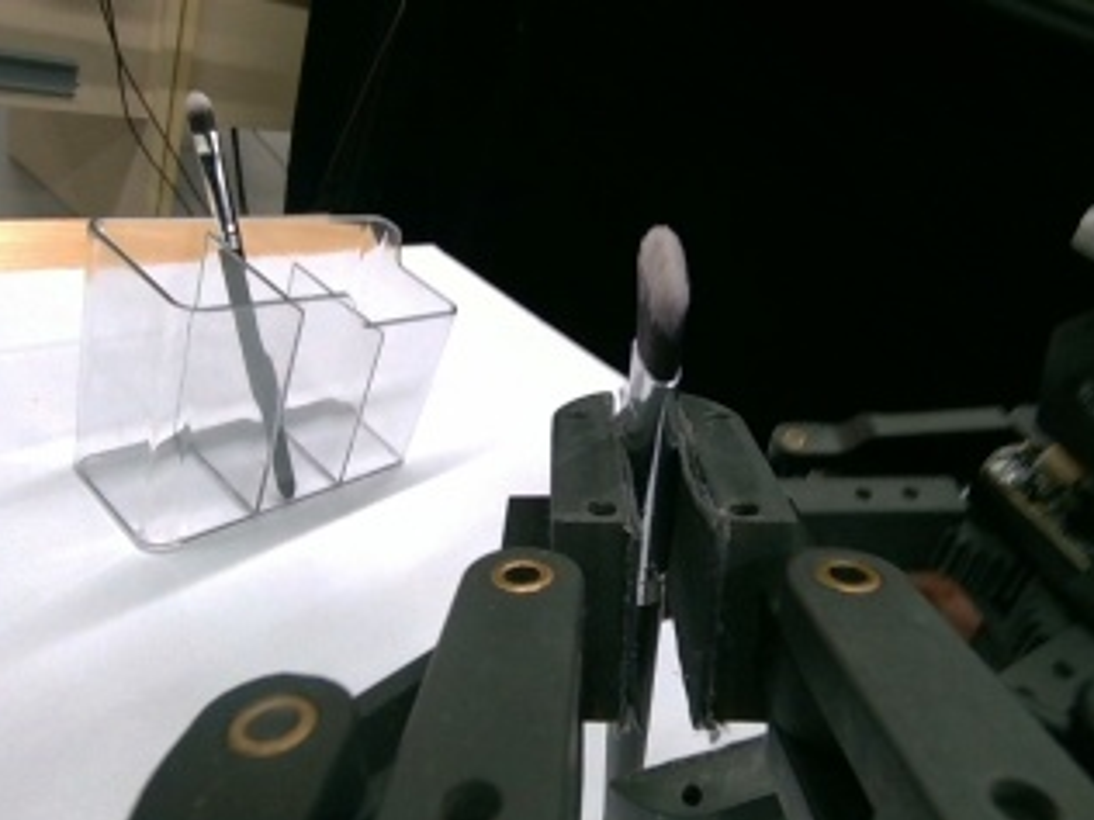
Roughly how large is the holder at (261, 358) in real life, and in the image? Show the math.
Real size ≈ 13.0 cm
Edge pixels: (79, 384), (429, 378)
Size in the image = √((429 − 79)² + (384 − 378)²) = 350 px
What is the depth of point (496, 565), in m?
0.073
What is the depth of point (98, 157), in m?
1.563
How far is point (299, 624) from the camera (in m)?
0.264
